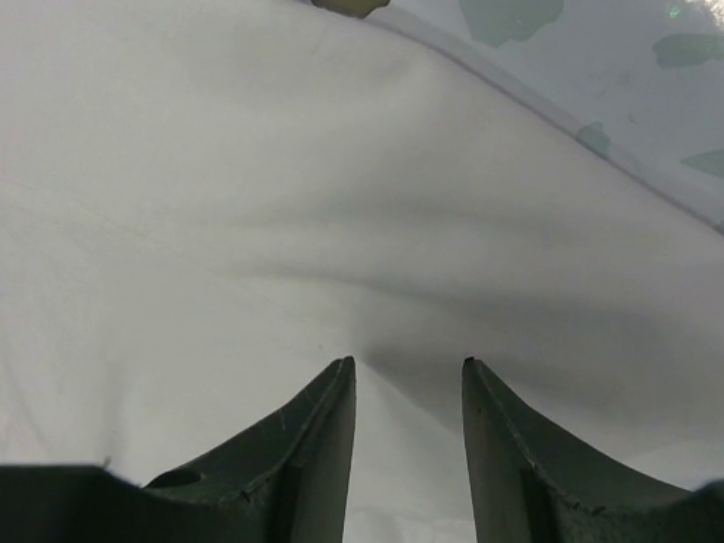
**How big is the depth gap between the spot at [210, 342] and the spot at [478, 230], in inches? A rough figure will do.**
Taking the spot at [478, 230] as the reference, the spot at [210, 342] is farther away by 2 inches.

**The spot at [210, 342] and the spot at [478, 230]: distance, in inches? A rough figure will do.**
The Euclidean distance from the spot at [210, 342] to the spot at [478, 230] measures 4 inches.

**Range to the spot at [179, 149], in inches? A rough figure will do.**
From the viewpoint of this photo, the spot at [179, 149] is 6 inches away.

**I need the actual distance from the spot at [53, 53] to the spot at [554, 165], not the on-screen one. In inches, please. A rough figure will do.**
Going straight from the spot at [53, 53] to the spot at [554, 165] covers 5 inches.

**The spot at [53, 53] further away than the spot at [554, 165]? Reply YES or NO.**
YES

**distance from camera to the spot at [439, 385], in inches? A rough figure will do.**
From the viewpoint of this photo, the spot at [439, 385] is 7 inches away.

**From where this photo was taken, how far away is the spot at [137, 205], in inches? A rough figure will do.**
The spot at [137, 205] lies at roughly 7 inches from the camera.

